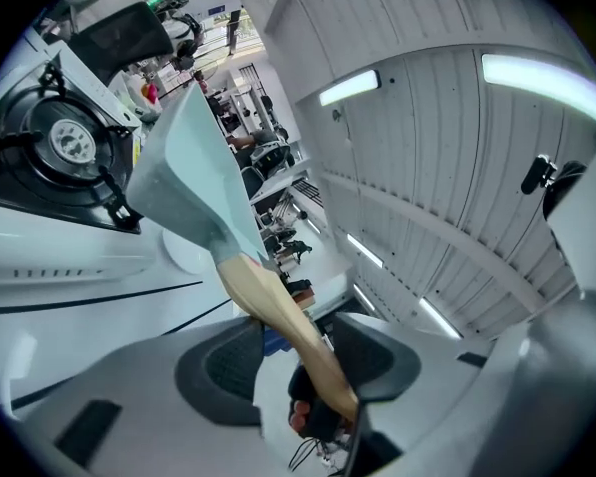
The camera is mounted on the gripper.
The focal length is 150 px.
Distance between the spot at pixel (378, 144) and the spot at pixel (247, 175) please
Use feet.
6.3 feet.
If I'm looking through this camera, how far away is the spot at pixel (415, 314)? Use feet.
9.6 feet.
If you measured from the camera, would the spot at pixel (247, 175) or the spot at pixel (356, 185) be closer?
The spot at pixel (247, 175).
